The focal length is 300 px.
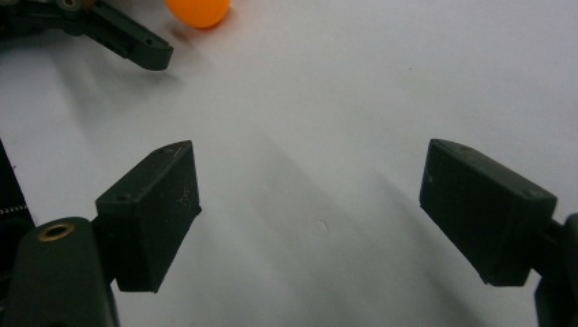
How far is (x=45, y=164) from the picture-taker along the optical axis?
16.5 centimetres

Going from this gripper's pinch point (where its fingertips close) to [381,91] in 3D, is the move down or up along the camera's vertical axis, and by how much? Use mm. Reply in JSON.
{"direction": "up", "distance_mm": 41}

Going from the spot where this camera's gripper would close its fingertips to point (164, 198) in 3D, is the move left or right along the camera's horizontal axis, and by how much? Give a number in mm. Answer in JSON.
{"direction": "left", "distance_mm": 42}

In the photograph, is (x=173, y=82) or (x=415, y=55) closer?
(x=415, y=55)

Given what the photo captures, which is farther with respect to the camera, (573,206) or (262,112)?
(262,112)

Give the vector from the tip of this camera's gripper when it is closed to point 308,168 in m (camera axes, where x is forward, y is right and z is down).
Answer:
(0.020, 0.000, -0.004)

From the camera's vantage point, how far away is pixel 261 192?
0.131m

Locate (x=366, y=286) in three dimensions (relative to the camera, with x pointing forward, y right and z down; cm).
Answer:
(10.6, 2.8, 4.5)

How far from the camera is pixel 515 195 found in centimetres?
6.1

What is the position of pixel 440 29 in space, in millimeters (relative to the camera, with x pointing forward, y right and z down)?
(153, 79, -70)

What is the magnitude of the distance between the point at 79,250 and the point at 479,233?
0.293 ft

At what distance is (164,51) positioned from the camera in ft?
0.516

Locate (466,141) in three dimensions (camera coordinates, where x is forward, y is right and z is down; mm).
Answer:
(123, 74, -9)

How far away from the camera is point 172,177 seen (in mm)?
83

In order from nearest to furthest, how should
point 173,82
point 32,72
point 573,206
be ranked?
point 573,206 < point 173,82 < point 32,72

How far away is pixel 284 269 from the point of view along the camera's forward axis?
0.115 metres

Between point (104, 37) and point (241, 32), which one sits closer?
point (104, 37)

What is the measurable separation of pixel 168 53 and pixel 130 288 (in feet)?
0.421

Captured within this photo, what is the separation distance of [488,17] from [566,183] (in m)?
0.092

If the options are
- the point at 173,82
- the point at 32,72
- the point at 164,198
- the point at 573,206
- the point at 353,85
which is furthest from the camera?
the point at 32,72

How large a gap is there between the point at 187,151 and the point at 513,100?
135 millimetres

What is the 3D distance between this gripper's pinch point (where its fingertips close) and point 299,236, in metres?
0.024

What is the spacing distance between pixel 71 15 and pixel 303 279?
6.54 inches

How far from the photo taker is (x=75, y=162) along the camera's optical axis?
0.161 meters

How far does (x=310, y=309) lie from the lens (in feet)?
0.349

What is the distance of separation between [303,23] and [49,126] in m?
0.165

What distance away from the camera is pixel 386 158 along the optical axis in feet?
0.416
